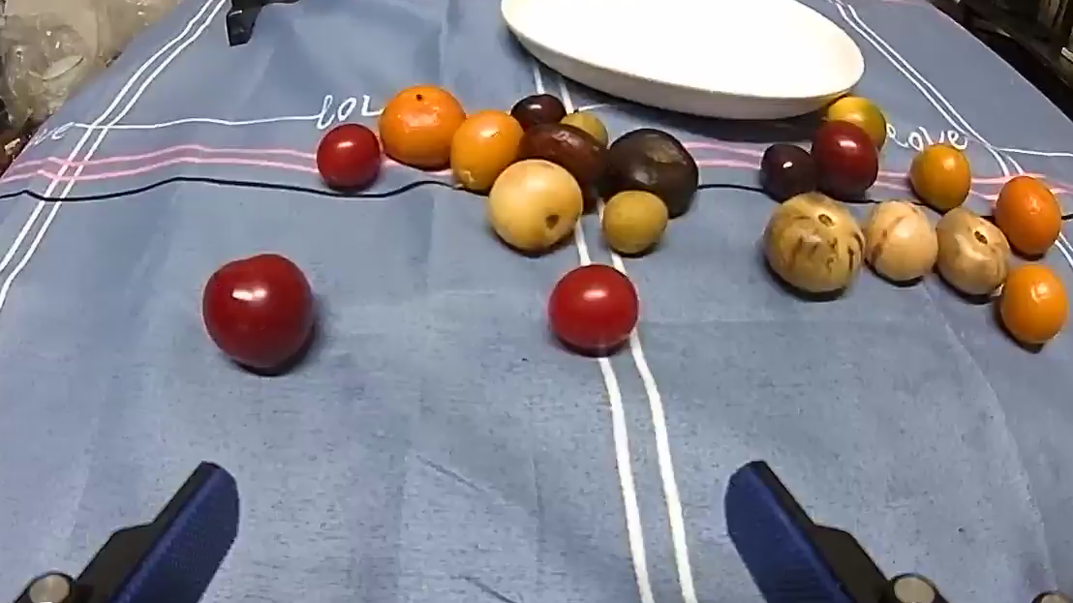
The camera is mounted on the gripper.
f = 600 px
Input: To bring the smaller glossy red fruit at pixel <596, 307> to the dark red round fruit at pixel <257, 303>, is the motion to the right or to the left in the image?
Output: Left
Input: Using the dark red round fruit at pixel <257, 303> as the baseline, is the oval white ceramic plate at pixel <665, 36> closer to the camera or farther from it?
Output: Farther
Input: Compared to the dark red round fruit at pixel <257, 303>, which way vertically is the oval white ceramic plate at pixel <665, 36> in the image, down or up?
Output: Up
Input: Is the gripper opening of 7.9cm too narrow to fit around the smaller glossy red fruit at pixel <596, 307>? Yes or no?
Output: No
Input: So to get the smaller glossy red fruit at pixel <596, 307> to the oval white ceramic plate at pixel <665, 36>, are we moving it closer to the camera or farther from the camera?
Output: Farther
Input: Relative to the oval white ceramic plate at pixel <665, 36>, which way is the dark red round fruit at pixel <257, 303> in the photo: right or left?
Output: Left
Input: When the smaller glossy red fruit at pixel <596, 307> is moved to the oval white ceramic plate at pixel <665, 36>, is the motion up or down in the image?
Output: Up
